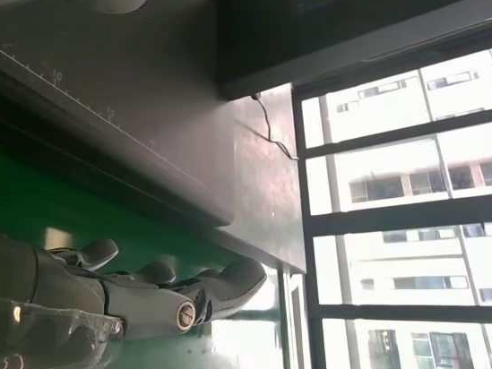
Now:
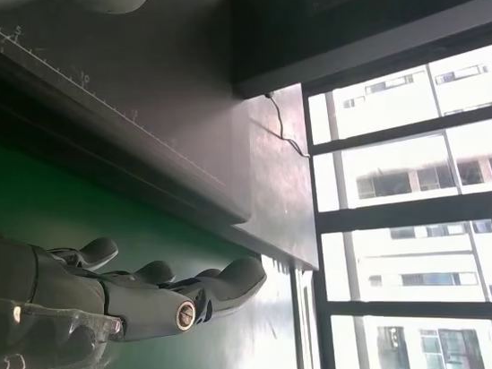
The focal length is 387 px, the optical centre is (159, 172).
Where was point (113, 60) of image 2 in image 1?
[89, 58]
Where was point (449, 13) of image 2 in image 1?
[432, 16]
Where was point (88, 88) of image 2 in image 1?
[61, 86]
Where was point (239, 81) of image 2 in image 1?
[224, 82]
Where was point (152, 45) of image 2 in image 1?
[132, 44]
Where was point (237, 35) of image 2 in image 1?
[223, 36]
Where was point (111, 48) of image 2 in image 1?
[88, 46]
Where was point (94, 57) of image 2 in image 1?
[69, 55]
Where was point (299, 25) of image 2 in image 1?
[284, 26]
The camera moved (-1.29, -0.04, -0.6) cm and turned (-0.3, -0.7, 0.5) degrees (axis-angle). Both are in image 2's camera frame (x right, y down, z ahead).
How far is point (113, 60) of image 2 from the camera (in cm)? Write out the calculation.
Same point in image 1: (89, 58)
Lens distortion: small
With the camera's turn undone = (89, 58) rotated by (0.3, 0.7, -0.5) degrees = (93, 57)
Parallax in x = 93 − 113 = -20 px
Pixels from centre = 93 − 159 = -66 px
Depth = (focal length × move right − pixels from centre × move ahead) ÷ parallax = (387 × (-1.29) − (-66) × (-0.6)) ÷ (-20) = (-499.23 − 39.6) ÷ (-20) = -538.83 ÷ (-20) = 26.9 cm
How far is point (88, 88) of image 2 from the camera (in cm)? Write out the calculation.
Same point in image 1: (61, 86)
Lens distortion: small
With the camera's turn undone = (61, 86) rotated by (0.3, 0.7, -0.5) degrees = (65, 85)
Parallax in x = 65 − 88 = -23 px
Pixels from centre = 65 − 159 = -94 px
Depth = (focal length × move right − pixels from centre × move ahead) ÷ parallax = (387 × (-1.29) − (-94) × (-0.6)) ÷ (-23) = (-499.23 − 56.4) ÷ (-23) = -555.63 ÷ (-23) = 24.2 cm
